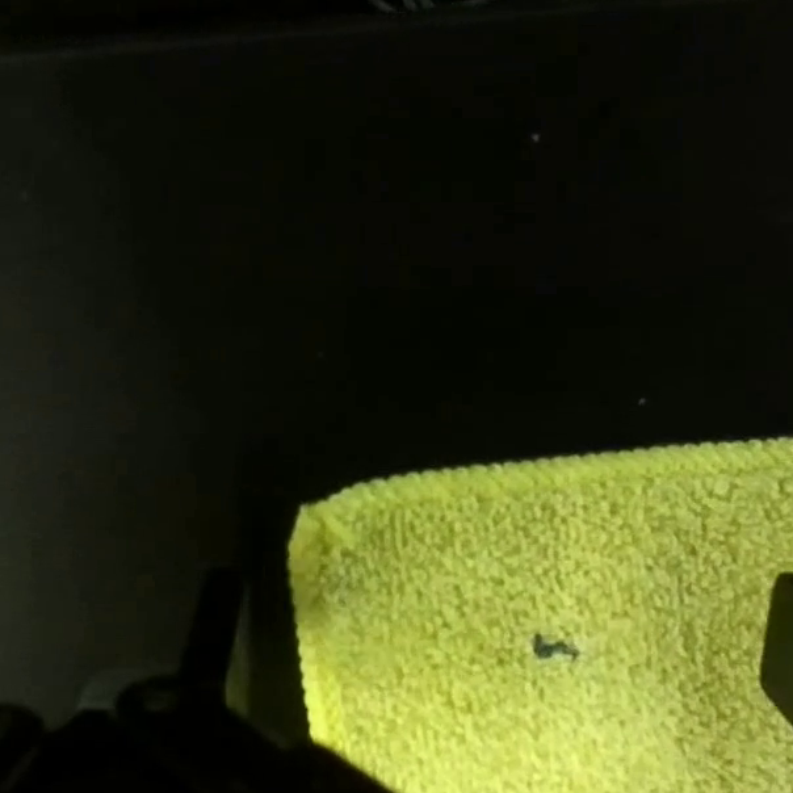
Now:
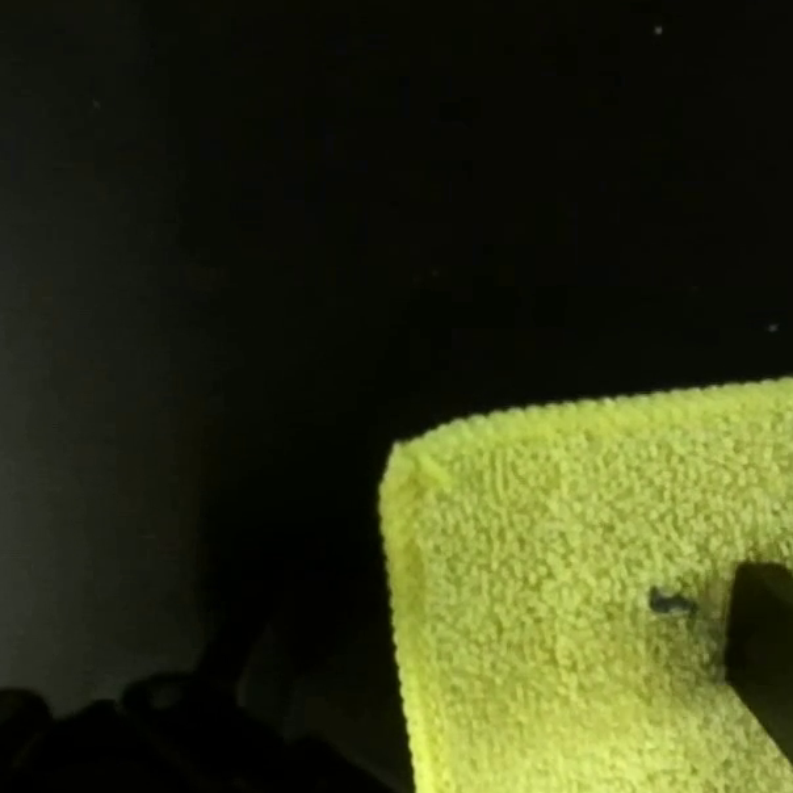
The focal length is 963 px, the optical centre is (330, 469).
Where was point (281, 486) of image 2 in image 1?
[197, 543]
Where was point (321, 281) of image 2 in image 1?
[234, 357]
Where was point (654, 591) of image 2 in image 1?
[538, 638]
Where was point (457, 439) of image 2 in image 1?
[359, 501]
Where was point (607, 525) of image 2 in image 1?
[497, 579]
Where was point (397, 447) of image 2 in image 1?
[303, 509]
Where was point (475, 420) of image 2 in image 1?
[376, 484]
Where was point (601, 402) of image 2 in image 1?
[491, 467]
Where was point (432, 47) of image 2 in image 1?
[336, 148]
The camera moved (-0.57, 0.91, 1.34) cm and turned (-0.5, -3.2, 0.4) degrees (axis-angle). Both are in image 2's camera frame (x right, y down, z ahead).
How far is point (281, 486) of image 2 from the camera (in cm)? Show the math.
Match in image 1: (197, 543)
Lens distortion: small
Corrected for the turn = (197, 543) rotated by (0.5, 3.2, -0.4) degrees = (252, 535)
Disparity in y = 535 − 486 = 49 px
Pixels from centre = 535 − 469 = 66 px
Depth = (focal length × move down − pixels from centre × move ahead) ÷ disparity = (963 × 0.91 − 66 × 1.34) ÷ 49 = (876.33 − 88.44) ÷ 49 = 787.89 ÷ 49 = 16.1 cm
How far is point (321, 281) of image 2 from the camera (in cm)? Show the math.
Match in image 1: (234, 357)
Lens distortion: small
Corrected for the turn = (234, 357) rotated by (0.5, 3.2, -0.4) degrees = (287, 349)
Disparity in y = 349 − 281 = 68 px
Pixels from centre = 349 − 469 = -120 px
Depth = (focal length × move down − pixels from centre × move ahead) ÷ disparity = (963 × 0.91 − (-120) × 1.34) ÷ 68 = (876.33 − (-160.8)) ÷ 68 = 1037.13 ÷ 68 = 15.3 cm
